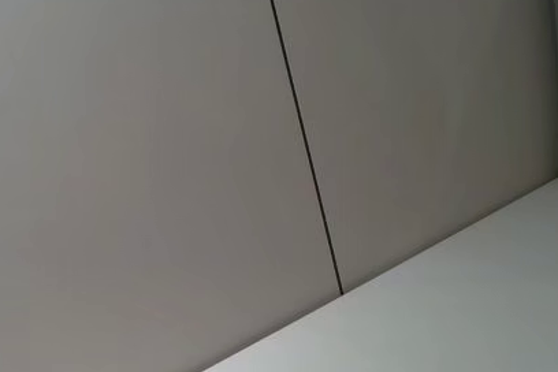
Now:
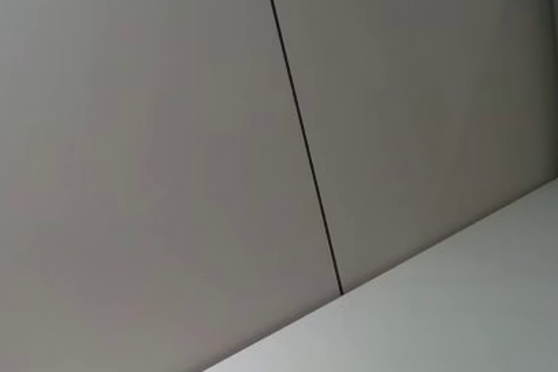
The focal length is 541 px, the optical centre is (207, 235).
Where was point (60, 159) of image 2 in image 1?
[60, 159]
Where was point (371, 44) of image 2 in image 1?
[370, 44]
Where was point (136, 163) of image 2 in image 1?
[135, 163]
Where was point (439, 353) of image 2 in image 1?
[439, 353]
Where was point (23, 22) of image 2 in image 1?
[23, 22]
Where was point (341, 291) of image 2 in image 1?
[341, 291]
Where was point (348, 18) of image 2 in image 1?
[347, 18]
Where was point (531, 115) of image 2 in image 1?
[531, 115]
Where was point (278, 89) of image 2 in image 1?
[277, 89]
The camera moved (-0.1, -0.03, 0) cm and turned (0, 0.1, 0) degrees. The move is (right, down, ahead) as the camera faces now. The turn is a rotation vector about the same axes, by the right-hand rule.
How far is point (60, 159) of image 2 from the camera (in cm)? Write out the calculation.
Match in image 1: (60, 159)
Lens distortion: small
With the camera's turn undone = (60, 159) rotated by (0, -0.1, 0) degrees = (59, 159)
Disparity in x = 59 - 60 = -1 px, too small to triangulate
Depth by eye ≈ 49.3 cm
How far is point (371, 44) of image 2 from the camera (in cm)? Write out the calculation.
Match in image 1: (370, 44)
Lens distortion: small
With the camera's turn undone = (370, 44) rotated by (0, -0.1, 0) degrees = (369, 44)
Disparity in x = 369 - 371 = -2 px, too small to triangulate
Depth by eye ≈ 62.6 cm
